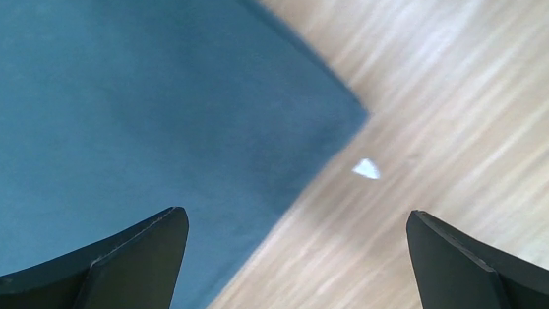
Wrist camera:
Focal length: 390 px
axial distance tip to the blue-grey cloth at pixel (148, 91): 0.067 meters
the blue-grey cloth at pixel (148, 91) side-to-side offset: 0.072 meters to the left
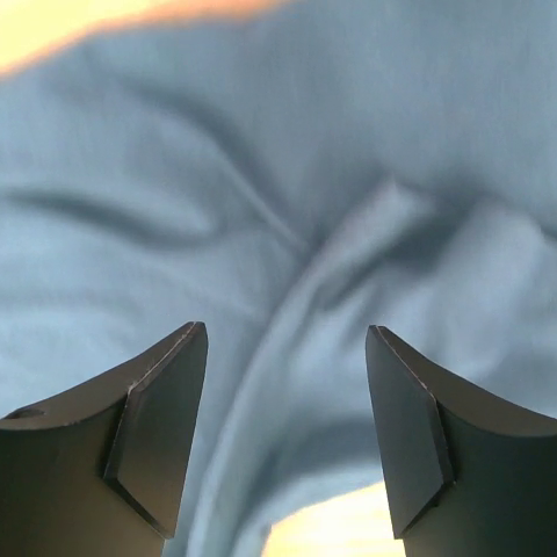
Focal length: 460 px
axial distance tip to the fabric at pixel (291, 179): 0.079 meters
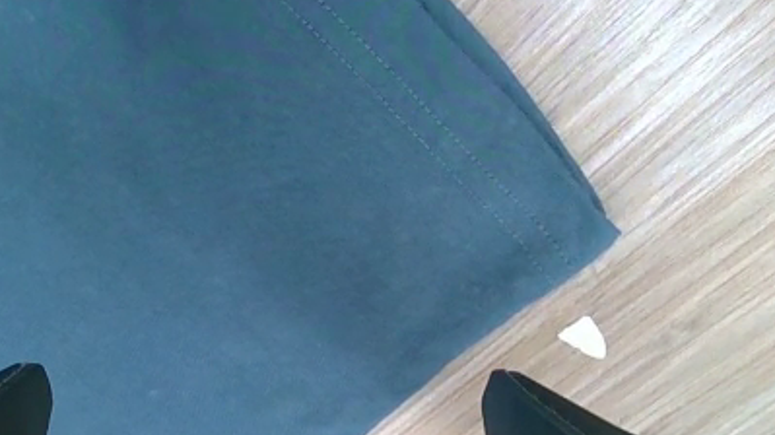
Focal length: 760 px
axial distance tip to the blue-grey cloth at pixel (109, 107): 0.078 meters
